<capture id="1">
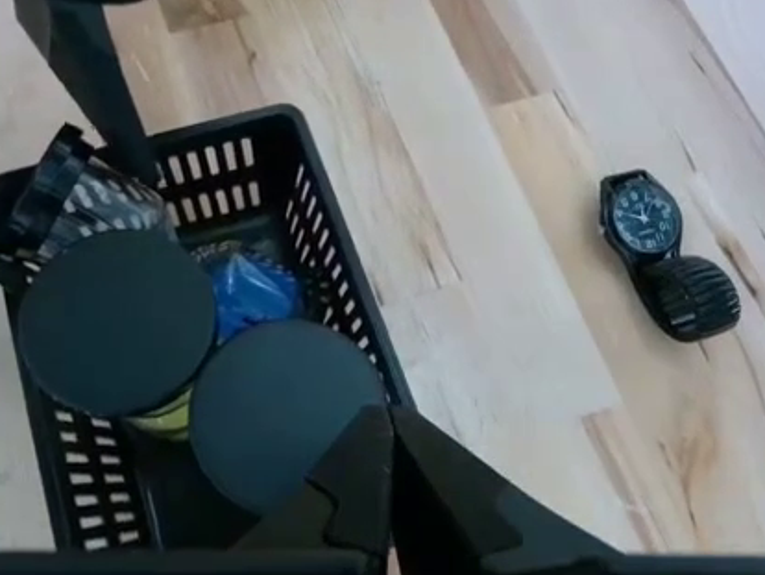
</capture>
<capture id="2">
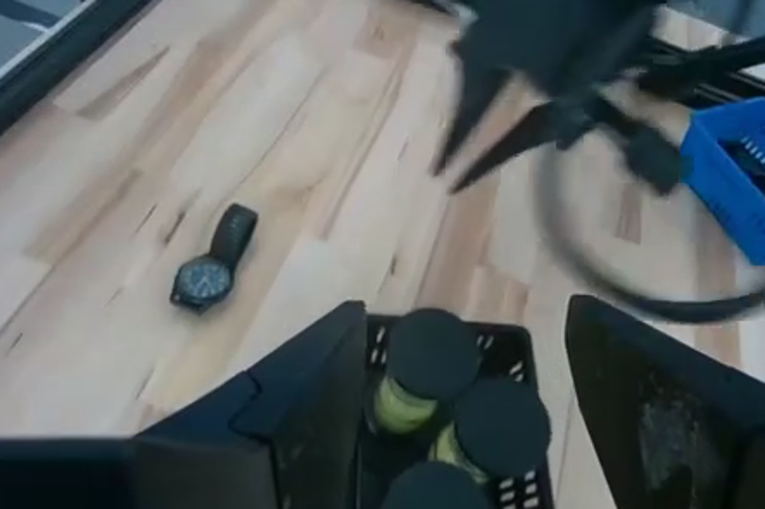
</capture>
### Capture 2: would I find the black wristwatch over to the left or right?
left

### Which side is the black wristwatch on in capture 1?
right

